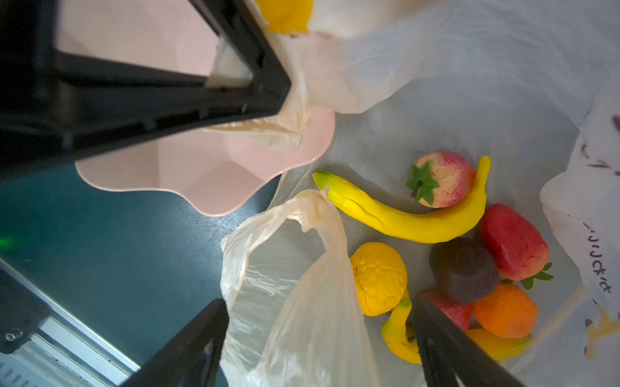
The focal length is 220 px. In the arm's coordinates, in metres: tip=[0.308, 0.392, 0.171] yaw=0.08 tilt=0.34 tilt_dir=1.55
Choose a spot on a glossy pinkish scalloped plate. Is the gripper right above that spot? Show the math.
Glossy pinkish scalloped plate: at (214, 167)
Going straight down, the gripper lands at: (311, 219)
Error right in the image ≈ -0.095 m
Error up in the image ≈ 0.057 m
Image right, in the arm's axes = (cos(yaw), sin(yaw)) = (cos(0.08), sin(0.08)) = (0.997, 0.080)
Image up, in the arm's axes = (-sin(yaw), cos(yaw)) = (-0.080, 0.997)
Move = error right × image right + error up × image up = -0.095 × (0.997, 0.080) + 0.057 × (-0.080, 0.997) = (-0.099, 0.049) m
New position = tip + move = (0.308, 0.392) + (-0.099, 0.049) = (0.209, 0.441) m
Length of the move = √((-0.099)² + 0.049²) = 0.110 m
Lined up (within 0.02 m)? 0.110 ≥ 0.02, so no
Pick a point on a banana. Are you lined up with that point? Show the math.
Banana: at (438, 226)
Going straight down, the gripper lands at: (311, 219)
Error right in the image ≈ 0.132 m
Error up in the image ≈ -0.001 m
Image right, in the arm's axes = (cos(yaw), sin(yaw)) = (cos(0.08), sin(0.08)) = (0.997, 0.080)
Image up, in the arm's axes = (-sin(yaw), cos(yaw)) = (-0.080, 0.997)
Move = error right × image right + error up × image up = 0.132 × (0.997, 0.080) + (-0.001) × (-0.080, 0.997) = (0.132, 0.010) m
New position = tip + move = (0.308, 0.392) + (0.132, 0.010) = (0.440, 0.402) m
Length of the move = √(0.132² + 0.010²) = 0.132 m
Lined up (within 0.02 m)? 0.132 ≥ 0.02, so no
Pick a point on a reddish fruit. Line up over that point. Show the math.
Reddish fruit: at (513, 241)
Going straight down, the gripper lands at: (311, 219)
Error right in the image ≈ 0.206 m
Error up in the image ≈ -0.011 m
Image right, in the arm's axes = (cos(yaw), sin(yaw)) = (cos(0.08), sin(0.08)) = (0.997, 0.080)
Image up, in the arm's axes = (-sin(yaw), cos(yaw)) = (-0.080, 0.997)
Move = error right × image right + error up × image up = 0.206 × (0.997, 0.080) + (-0.011) × (-0.080, 0.997) = (0.206, 0.006) m
New position = tip + move = (0.308, 0.392) + (0.206, 0.006) = (0.514, 0.398) m
Length of the move = √(0.206² + 0.006²) = 0.206 m
Lined up already (within 0.02 m)? 0.206 ≥ 0.02, so no
